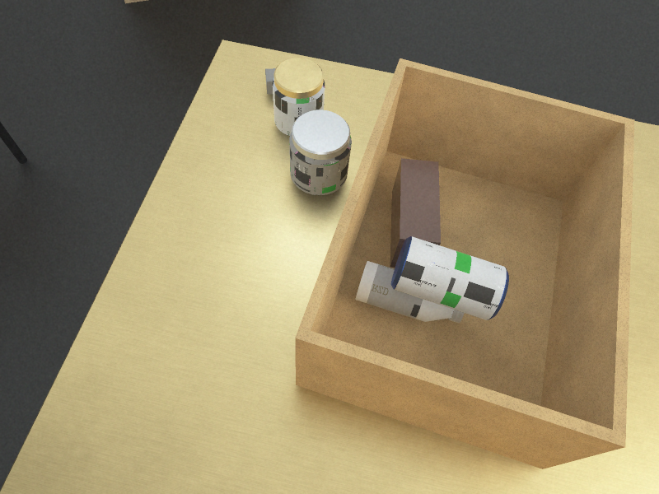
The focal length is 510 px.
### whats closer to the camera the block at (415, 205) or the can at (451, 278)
can

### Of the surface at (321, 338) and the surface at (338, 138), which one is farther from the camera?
surface at (338, 138)

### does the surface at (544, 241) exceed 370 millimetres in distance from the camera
yes

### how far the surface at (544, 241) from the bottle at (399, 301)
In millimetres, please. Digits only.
257

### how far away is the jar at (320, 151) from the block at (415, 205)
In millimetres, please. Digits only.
144

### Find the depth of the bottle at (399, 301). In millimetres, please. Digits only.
628

